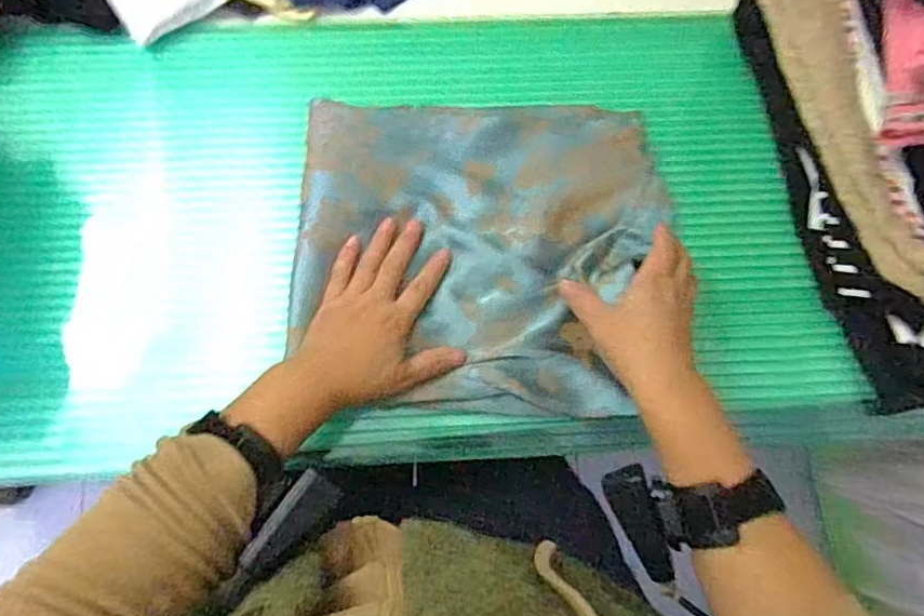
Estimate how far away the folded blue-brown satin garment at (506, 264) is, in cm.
51.4
